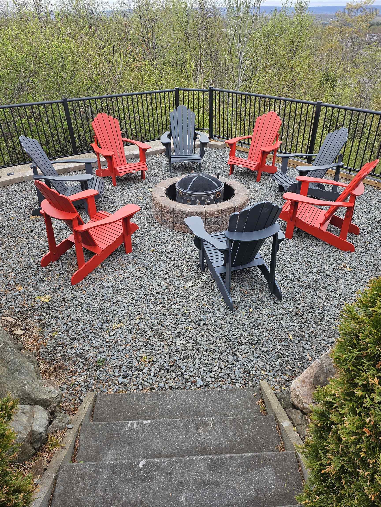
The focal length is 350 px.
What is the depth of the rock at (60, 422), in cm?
212.9
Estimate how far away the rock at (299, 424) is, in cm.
213.7
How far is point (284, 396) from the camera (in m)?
2.318
